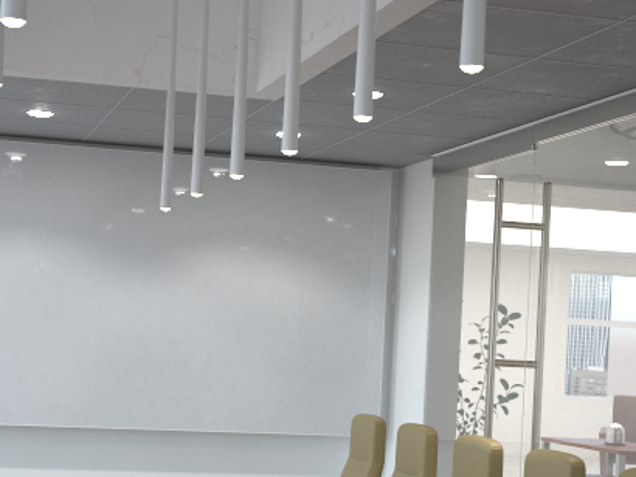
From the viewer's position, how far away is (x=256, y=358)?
40.6 ft

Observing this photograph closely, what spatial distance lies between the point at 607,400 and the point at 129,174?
16.6ft

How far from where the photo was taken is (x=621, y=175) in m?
8.97

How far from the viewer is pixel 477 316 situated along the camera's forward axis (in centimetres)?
1100

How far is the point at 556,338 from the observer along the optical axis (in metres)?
9.65

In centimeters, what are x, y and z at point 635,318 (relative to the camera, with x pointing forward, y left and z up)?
(865, -197, -50)

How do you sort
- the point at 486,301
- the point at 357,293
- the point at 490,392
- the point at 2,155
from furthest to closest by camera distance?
the point at 357,293 → the point at 2,155 → the point at 486,301 → the point at 490,392

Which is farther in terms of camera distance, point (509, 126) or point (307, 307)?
point (307, 307)

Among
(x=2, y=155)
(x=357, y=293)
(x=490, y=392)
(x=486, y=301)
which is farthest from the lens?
(x=357, y=293)

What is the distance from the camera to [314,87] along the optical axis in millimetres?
9196

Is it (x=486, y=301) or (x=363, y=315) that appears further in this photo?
(x=363, y=315)

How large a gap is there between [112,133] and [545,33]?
5.15 m

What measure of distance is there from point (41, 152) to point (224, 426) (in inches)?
115

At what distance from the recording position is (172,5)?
8.98m

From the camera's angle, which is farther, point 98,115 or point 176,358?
point 176,358

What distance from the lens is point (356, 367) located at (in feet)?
41.5

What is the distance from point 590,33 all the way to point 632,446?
2.68 meters

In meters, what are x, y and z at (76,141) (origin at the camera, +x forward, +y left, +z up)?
(12.20, 2.14, 0.86)

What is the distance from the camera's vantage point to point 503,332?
10500 mm

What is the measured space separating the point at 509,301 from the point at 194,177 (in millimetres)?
3418

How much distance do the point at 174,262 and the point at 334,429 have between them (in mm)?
2127

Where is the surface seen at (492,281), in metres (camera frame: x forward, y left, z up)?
(10.28, -1.29, -0.32)

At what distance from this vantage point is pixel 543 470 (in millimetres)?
5719
